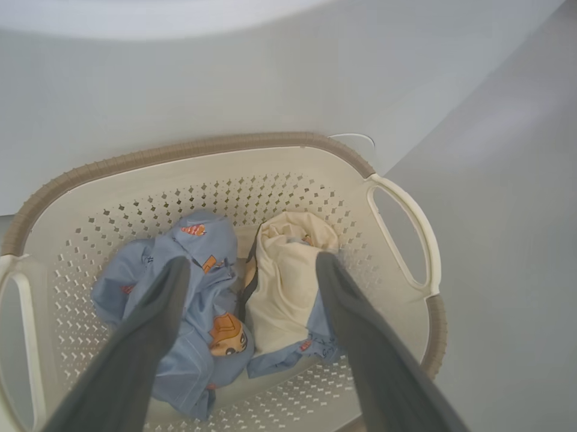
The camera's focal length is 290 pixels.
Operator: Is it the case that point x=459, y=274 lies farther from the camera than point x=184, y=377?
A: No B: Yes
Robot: B
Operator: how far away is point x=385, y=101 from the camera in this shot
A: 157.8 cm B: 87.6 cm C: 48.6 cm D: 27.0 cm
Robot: D
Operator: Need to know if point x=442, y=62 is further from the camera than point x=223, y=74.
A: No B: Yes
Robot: B
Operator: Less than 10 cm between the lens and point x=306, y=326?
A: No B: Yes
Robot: A
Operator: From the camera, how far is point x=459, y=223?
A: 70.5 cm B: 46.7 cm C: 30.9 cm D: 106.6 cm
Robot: B
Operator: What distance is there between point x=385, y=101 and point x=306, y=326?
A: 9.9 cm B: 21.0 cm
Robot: B
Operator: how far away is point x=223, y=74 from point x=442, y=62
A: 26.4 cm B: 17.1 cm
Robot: B
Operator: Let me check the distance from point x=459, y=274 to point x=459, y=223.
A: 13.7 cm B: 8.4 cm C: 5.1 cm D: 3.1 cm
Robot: B
